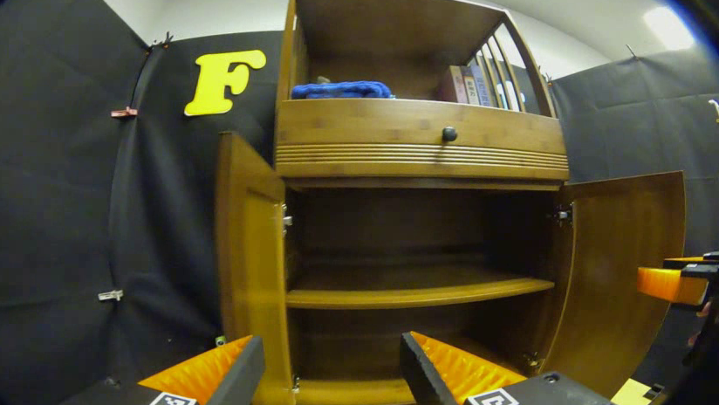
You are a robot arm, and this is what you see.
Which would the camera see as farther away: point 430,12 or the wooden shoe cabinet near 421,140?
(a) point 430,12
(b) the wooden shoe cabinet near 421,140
a

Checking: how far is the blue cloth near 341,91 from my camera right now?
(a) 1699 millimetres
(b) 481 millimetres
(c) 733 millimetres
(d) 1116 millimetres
b

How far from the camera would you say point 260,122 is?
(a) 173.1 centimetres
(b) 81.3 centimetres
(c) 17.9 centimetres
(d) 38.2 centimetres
b

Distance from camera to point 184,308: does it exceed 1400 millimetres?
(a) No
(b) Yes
a

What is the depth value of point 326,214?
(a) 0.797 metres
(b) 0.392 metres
a

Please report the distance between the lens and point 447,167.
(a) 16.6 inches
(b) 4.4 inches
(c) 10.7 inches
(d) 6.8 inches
a

